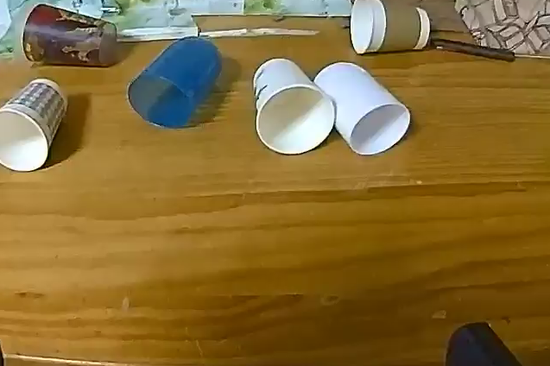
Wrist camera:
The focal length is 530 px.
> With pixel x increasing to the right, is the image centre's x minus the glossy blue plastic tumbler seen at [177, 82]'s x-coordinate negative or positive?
positive
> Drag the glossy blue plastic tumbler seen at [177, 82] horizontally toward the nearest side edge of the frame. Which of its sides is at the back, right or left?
right
